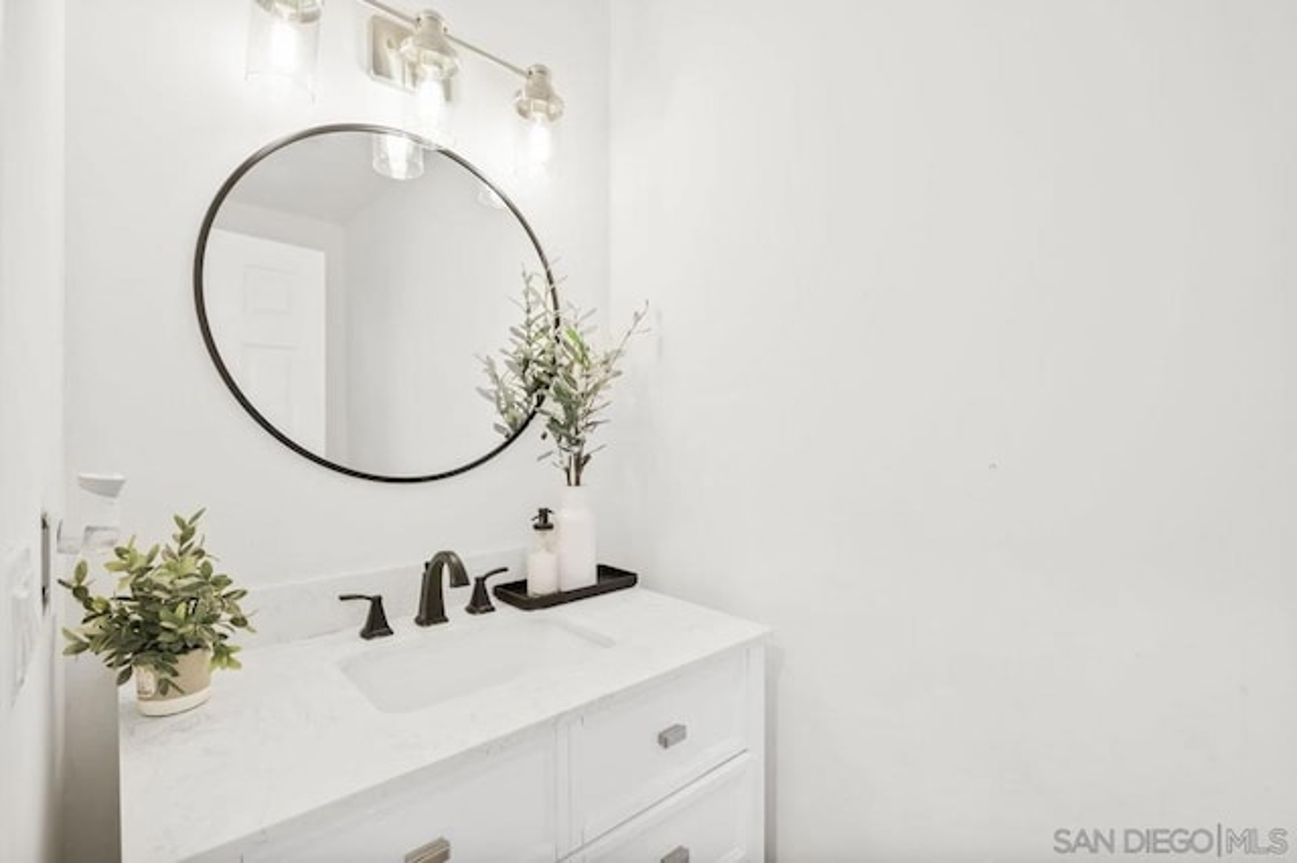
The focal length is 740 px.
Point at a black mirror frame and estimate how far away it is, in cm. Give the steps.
Position in the image: (207, 327)
Edge pixels: (296, 132), (402, 481)
Apparent size = √((402 - 296)² + (481 - 132)²) = 365 px
Actual size ≈ 59.4 cm
Depth = focal length · actual size / apparent size = 740 · 59.4 / 365 = 120.4 cm
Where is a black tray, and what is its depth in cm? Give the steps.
Position in the image: (564, 596)
Edge pixels: (497, 598), (639, 578)
Apparent size = √((639 - 497)² + (598 - 578)²) = 143 px
Actual size ≈ 28.3 cm
Depth = focal length · actual size / apparent size = 740 · 28.3 / 143 = 146.4 cm
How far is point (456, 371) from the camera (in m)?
1.444
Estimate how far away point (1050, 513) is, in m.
1.079
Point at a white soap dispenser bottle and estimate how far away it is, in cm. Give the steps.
Position in the image: (542, 556)
Edge pixels: (542, 594), (544, 507)
Apparent size = √((544 - 542)² + (594 - 507)²) = 87 px
Actual size ≈ 16.8 cm
Depth = focal length · actual size / apparent size = 740 · 16.8 / 87 = 142.9 cm
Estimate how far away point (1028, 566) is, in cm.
110.2
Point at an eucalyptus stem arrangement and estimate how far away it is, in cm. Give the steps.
Position in the image: (556, 375)
Edge pixels: (542, 274), (570, 485)
Apparent size = √((570 - 542)² + (485 - 274)²) = 213 px
Actual size ≈ 42.0 cm
Depth = focal length · actual size / apparent size = 740 · 42.0 / 213 = 145.9 cm
